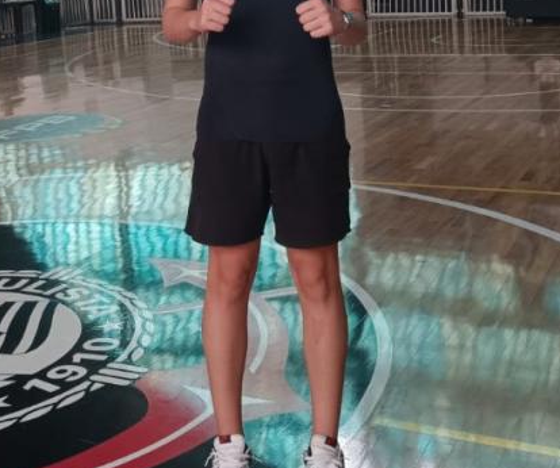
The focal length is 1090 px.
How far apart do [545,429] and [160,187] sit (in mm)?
4092

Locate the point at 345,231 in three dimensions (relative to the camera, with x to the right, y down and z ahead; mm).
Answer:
(169, -6, 2838)

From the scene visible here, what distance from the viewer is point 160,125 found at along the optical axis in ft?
31.5

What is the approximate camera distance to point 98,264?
5295 millimetres

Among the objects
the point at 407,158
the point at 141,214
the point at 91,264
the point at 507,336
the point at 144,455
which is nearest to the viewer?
the point at 144,455

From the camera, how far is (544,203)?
631 centimetres

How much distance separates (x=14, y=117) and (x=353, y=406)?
25.0ft

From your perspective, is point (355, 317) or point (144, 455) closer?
point (144, 455)

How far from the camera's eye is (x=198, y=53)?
635 inches

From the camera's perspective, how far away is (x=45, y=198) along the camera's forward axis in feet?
22.4

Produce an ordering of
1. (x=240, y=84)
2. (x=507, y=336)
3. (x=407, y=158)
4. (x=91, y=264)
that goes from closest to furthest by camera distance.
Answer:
(x=240, y=84), (x=507, y=336), (x=91, y=264), (x=407, y=158)

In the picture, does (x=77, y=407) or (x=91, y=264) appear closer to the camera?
(x=77, y=407)

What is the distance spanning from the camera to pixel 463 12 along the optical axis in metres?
21.2

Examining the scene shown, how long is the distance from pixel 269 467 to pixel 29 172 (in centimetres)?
499

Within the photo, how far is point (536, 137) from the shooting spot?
27.8ft

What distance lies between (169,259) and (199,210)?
103 inches

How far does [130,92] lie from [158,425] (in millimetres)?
8749

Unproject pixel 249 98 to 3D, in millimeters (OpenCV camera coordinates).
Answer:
(-75, -336, 2673)

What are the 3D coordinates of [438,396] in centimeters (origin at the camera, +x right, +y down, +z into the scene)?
(52, 54, 369)

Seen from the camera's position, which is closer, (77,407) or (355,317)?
(77,407)

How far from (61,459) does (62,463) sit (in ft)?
0.09

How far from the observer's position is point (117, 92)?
11939 mm

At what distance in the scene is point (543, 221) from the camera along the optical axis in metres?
5.91
